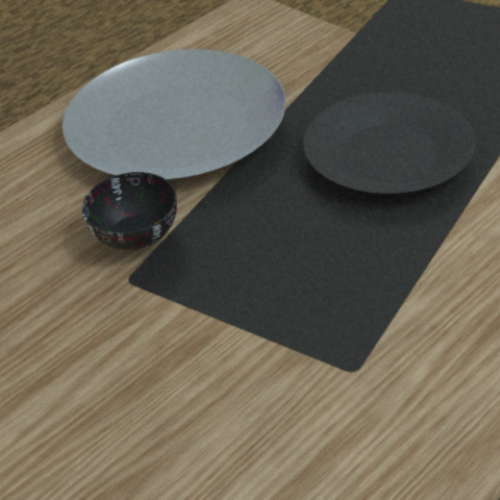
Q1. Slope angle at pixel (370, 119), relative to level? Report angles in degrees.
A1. 24°

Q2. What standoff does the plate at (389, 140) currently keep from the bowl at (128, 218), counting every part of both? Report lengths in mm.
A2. 156 mm

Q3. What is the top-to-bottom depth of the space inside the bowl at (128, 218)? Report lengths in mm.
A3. 42 mm

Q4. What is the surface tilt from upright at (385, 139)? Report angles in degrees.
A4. 90°

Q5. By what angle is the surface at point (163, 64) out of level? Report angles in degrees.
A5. 28°

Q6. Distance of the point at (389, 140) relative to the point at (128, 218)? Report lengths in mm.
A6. 310 mm

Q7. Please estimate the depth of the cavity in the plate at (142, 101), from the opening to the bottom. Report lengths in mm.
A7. 24 mm

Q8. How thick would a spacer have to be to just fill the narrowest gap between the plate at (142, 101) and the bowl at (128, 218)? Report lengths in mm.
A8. 17 mm

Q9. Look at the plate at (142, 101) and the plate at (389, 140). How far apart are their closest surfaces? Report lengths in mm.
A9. 32 mm

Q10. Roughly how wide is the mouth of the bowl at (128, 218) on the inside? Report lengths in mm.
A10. 95 mm

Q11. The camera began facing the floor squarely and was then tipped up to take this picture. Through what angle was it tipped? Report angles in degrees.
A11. 47°

